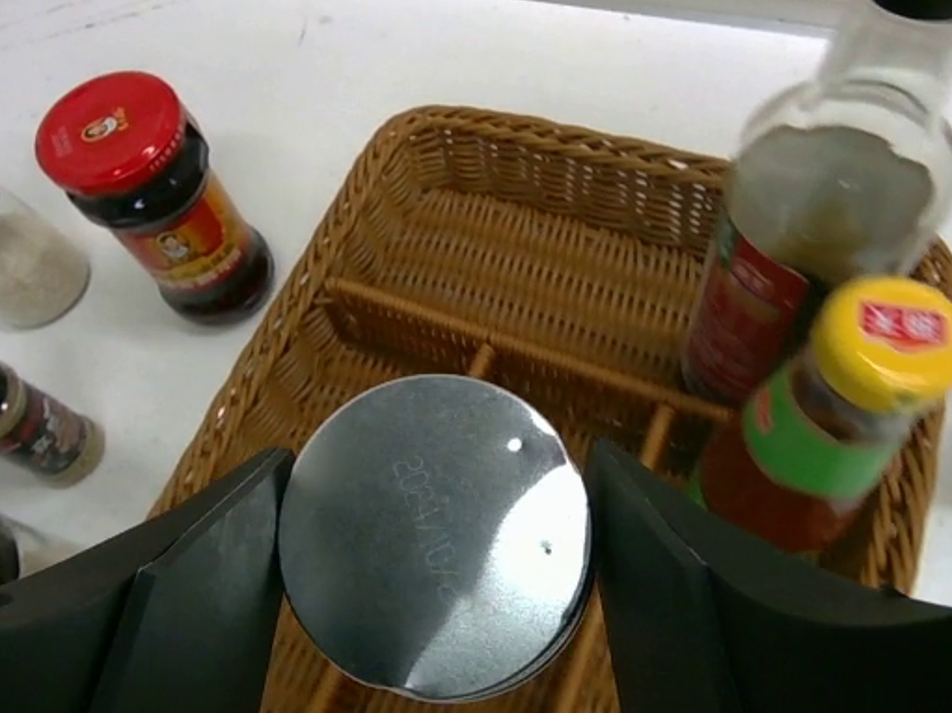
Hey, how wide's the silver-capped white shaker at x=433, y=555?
Roughly 5.3 cm
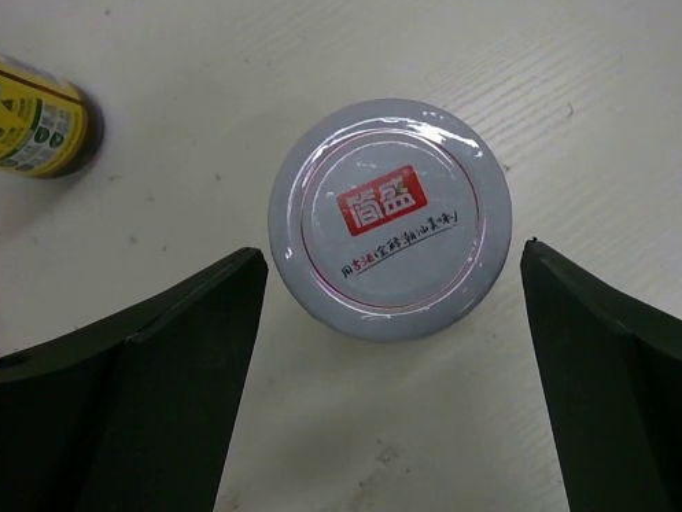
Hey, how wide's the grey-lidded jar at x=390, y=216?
Roughly 6.0 cm
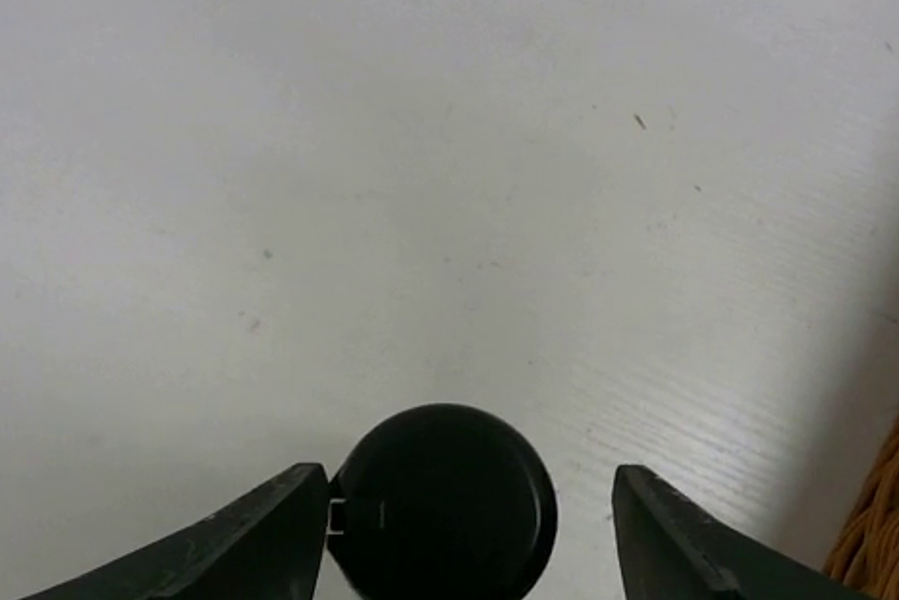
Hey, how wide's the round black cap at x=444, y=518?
Roughly 4.0 cm
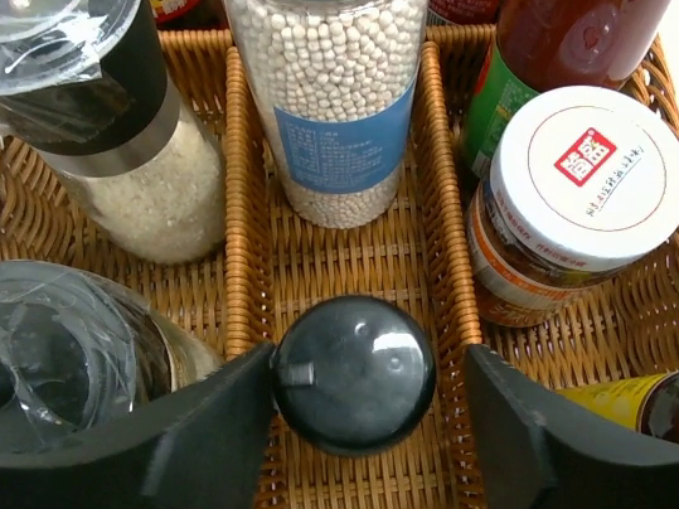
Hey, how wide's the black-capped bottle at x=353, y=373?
Roughly 4.0 cm
